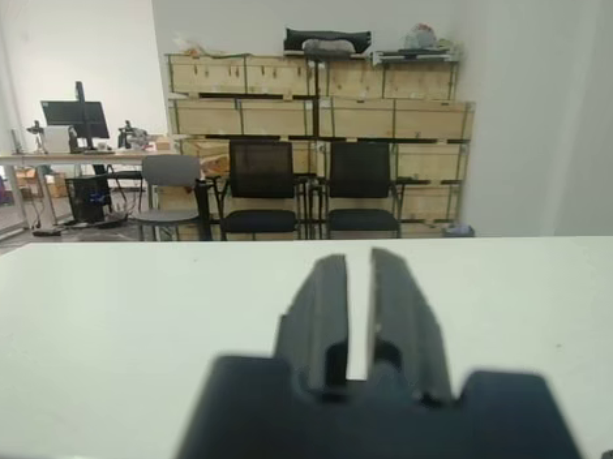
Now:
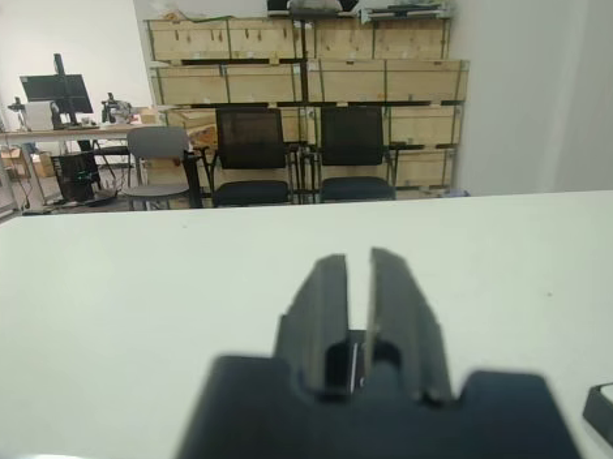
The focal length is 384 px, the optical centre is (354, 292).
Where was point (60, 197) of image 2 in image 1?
[71, 218]
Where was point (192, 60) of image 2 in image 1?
[209, 93]
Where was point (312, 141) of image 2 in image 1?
[321, 174]
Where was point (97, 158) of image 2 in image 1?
[110, 181]
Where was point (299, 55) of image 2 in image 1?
[312, 92]
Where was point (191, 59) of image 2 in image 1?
[208, 92]
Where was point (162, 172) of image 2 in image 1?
[173, 198]
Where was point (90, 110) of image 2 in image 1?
[107, 135]
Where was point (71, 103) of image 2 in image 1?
[88, 128]
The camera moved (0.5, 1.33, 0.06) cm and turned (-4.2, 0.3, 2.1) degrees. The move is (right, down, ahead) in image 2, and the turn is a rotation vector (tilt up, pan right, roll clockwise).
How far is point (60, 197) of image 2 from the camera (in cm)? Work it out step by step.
In image 1: (71, 218)
Lens distortion: small
With the camera's turn undone = (71, 218) rotated by (4.2, -0.3, -2.1) degrees = (60, 199)
Shift in y = 199 - 197 = 2 px, too small to triangulate
Depth by eye ≈ 356.7 cm
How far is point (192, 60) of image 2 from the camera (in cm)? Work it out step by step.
In image 1: (209, 93)
Lens distortion: small
With the camera's turn undone = (209, 93) rotated by (4.2, -0.3, -2.1) degrees = (193, 61)
Shift in x = 193 - 192 = 1 px, too small to triangulate
Depth by eye ≈ 282.2 cm
